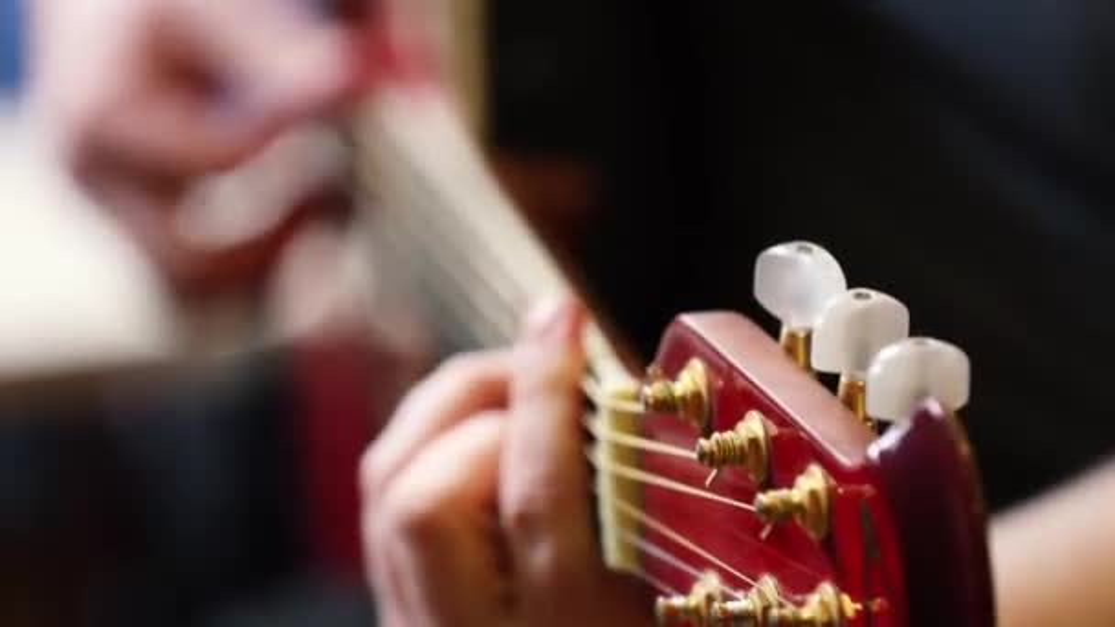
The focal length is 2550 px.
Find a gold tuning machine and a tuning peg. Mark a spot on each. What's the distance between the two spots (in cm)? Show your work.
Gold tuning machine: pixel (800, 503), depth ≈ 51.3 cm
Tuning peg: pixel (857, 340), depth ≈ 51.1 cm
Offset in the image plane ≈ 3.5 cm
Depth offset = 51.3 - 51.1 = 0.2 cm
Straight-line distance = √(offset in the image plane² + depth offset²) = √(3.5² + 0.2²) = 3.5 cm
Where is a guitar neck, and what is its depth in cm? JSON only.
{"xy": [453, 224], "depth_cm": 98.3}
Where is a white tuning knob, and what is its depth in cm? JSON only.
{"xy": [917, 378], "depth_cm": 47.8}
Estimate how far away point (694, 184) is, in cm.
111.4
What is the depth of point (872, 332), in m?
0.509
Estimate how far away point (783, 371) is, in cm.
54.6
